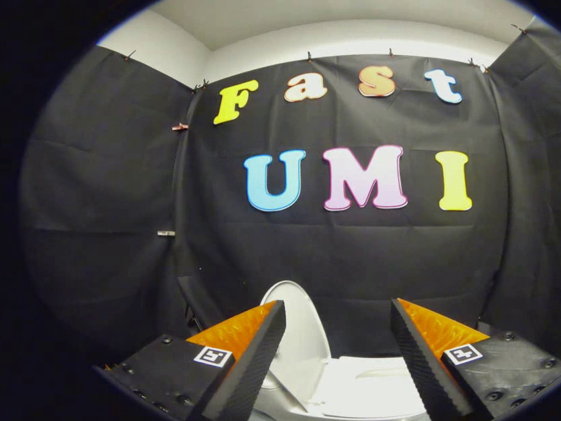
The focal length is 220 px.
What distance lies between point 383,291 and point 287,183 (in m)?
0.684

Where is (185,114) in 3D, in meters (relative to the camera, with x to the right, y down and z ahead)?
(-0.726, -0.757, 1.335)

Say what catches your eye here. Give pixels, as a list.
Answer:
- small square black-and-white marker (213,356)
- white toilet (367,395)

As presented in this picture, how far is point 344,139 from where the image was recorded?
92.8 cm

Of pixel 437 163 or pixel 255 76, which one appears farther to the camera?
pixel 255 76

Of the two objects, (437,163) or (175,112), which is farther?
(175,112)

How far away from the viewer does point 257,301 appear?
99.7 centimetres

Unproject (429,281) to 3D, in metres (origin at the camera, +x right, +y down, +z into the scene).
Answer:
(0.601, 0.347, 0.717)

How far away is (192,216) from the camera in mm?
1164

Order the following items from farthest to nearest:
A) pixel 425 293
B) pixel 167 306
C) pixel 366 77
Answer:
pixel 167 306 > pixel 366 77 > pixel 425 293

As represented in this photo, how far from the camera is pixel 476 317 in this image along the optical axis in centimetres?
62.8

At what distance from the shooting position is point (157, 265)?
1.055 meters

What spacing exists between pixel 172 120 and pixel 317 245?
1.286 meters

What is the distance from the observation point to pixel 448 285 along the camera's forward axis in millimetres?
688

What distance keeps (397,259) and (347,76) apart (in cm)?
113.8

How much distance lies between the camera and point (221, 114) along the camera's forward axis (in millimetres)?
1218

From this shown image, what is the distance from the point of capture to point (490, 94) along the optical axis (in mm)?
641

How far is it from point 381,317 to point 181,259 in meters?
1.085
